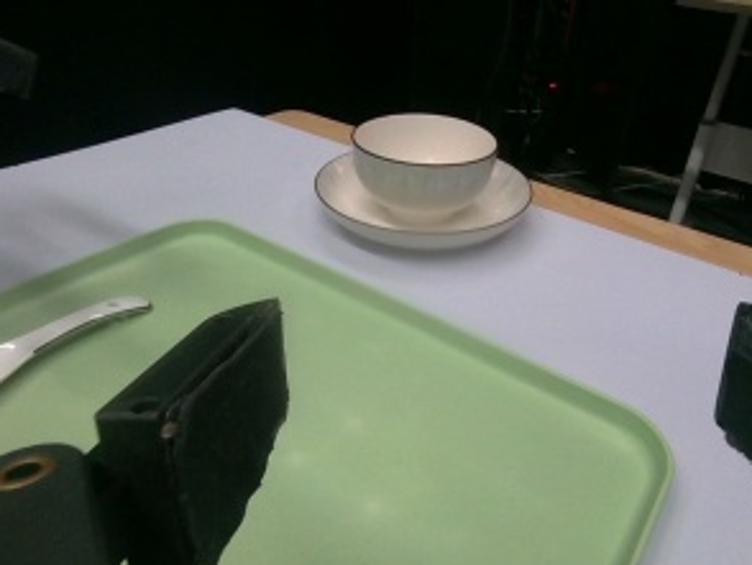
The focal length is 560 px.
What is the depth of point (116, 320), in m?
0.34
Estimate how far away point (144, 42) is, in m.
1.03
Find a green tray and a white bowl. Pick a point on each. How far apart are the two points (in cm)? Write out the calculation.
Green tray: at (461, 494), depth ≈ 25.3 cm
White bowl: at (425, 187), depth ≈ 40.4 cm
Offset across the image ≈ 17.3 cm
Depth offset = 40.4 − 25.3 = 15.1 cm
Total distance = √(offset across the image² + depth offset²) = √(17.3² + 15.1²) = 23.0 cm
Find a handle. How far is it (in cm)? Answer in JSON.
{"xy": [39, 338], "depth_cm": 30.5}
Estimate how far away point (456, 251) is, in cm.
43.7
